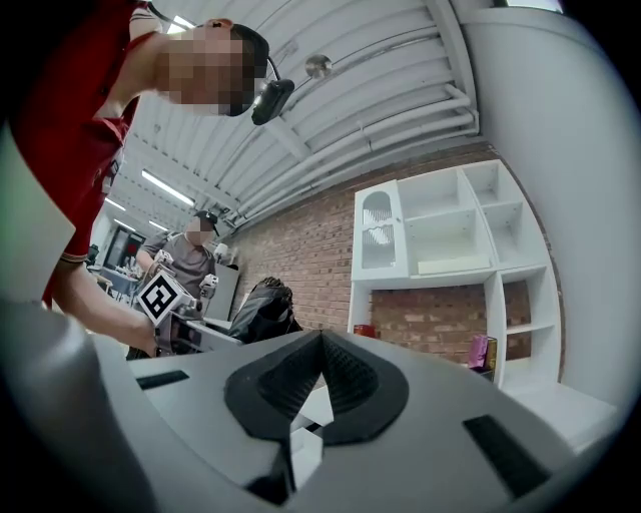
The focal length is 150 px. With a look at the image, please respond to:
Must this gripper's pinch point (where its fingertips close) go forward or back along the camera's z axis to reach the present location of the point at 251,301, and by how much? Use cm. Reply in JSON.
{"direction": "forward", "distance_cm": 14.0}

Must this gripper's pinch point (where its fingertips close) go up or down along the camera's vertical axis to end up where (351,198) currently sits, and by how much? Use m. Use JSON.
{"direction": "up", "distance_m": 0.640}

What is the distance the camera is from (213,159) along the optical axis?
193.6 centimetres

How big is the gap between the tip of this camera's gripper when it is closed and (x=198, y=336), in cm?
19.8

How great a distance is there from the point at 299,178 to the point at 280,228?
767 millimetres

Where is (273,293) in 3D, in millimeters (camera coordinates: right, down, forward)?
(-85, 70, 257)

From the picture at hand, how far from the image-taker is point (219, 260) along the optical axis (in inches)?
90.59

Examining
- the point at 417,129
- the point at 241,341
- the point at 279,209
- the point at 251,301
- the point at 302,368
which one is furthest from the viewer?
the point at 279,209

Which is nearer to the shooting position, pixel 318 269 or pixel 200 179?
pixel 318 269

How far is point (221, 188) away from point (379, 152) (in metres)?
2.893

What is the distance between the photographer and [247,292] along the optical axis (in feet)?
6.843

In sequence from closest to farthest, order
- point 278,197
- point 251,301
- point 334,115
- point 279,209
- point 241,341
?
point 241,341 → point 251,301 → point 334,115 → point 278,197 → point 279,209

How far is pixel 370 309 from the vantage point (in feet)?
3.298

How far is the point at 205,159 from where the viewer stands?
1927mm

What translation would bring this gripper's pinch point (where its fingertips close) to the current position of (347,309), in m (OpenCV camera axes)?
(0.199, 0.377, 1.011)

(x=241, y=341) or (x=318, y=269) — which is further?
(x=318, y=269)

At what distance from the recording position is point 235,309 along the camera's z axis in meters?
2.119

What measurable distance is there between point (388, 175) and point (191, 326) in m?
1.743

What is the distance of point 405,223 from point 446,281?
0.373 metres

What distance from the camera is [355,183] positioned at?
1.621m

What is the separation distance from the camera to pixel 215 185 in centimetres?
252.0

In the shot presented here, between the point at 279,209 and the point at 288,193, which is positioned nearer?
the point at 288,193

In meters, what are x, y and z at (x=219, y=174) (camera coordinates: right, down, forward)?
(-1.836, -1.411, 2.242)

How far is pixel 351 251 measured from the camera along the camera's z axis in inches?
51.37

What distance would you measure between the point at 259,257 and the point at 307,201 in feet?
3.627

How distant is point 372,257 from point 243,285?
2.140 meters

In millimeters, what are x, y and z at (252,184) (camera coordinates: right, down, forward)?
(-1234, -1222, 2433)
